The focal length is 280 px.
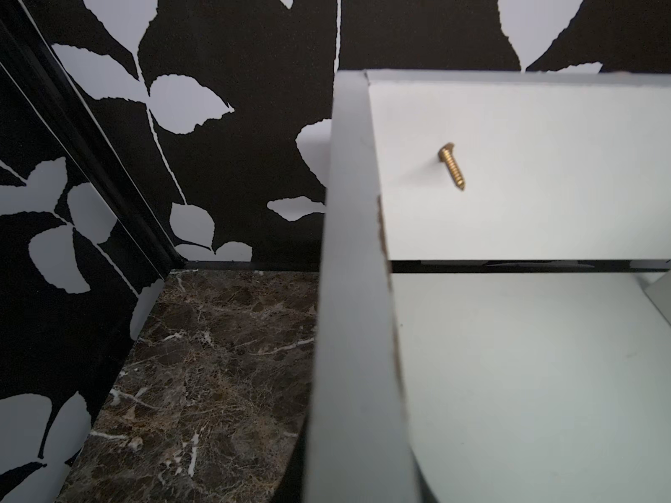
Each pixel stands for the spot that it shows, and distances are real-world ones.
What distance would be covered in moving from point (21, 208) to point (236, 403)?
30.7cm

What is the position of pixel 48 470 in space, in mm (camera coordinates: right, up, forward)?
(-328, -236, 352)

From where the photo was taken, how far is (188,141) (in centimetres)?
37.3

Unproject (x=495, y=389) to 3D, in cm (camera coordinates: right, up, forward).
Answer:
(7.3, -5.8, 12.5)

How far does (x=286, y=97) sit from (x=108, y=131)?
235mm

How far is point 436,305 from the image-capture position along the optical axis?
0.492 feet

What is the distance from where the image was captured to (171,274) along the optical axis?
0.504m

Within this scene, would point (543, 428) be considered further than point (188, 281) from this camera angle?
No

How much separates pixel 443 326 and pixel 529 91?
0.101 metres

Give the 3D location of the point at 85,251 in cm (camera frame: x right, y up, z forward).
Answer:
(-32.4, 0.0, 39.0)

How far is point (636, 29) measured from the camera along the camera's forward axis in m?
0.252

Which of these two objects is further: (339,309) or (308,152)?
(308,152)

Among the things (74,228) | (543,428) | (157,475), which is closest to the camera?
(543,428)

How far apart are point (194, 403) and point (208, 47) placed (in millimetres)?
389

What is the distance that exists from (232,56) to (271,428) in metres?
0.397

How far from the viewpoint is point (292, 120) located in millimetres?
342

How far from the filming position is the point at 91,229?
0.397 metres

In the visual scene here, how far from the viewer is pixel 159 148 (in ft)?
1.257

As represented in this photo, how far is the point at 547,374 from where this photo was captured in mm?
132

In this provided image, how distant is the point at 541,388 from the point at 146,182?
49.8 centimetres

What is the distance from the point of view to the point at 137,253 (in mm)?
476

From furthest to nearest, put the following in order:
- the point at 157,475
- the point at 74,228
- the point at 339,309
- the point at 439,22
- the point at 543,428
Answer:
the point at 74,228, the point at 157,475, the point at 439,22, the point at 543,428, the point at 339,309

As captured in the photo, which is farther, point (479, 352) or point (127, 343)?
point (127, 343)
